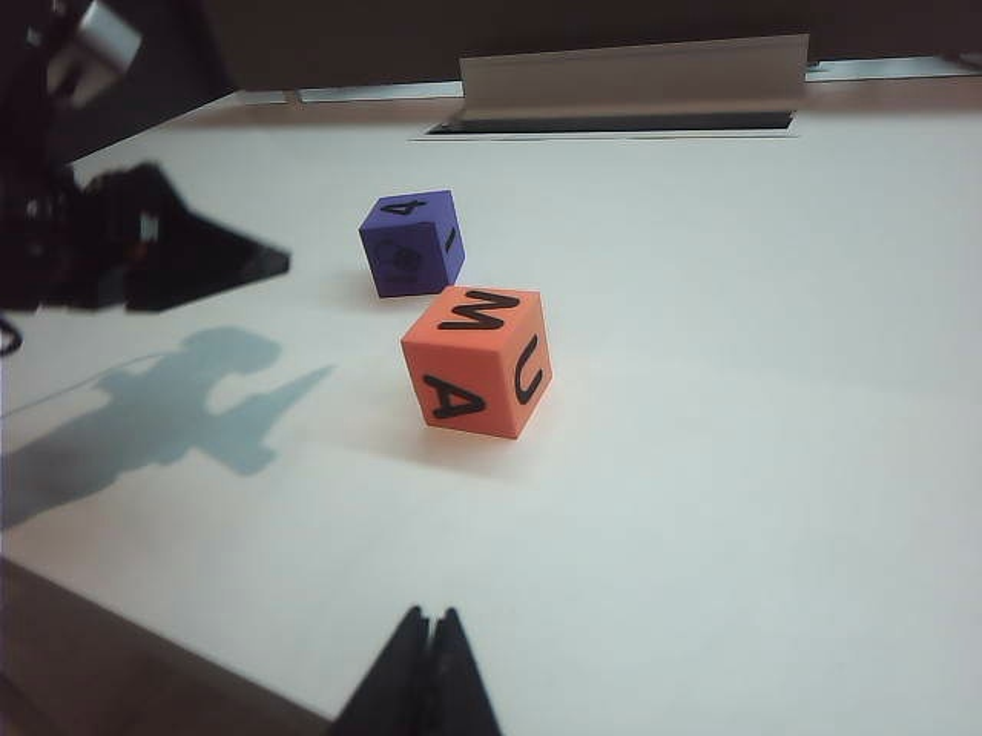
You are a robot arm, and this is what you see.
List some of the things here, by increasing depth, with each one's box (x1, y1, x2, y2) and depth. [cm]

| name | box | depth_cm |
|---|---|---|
| orange cube | [402, 287, 552, 439] | 29.9 |
| purple cube | [359, 190, 465, 297] | 43.2 |

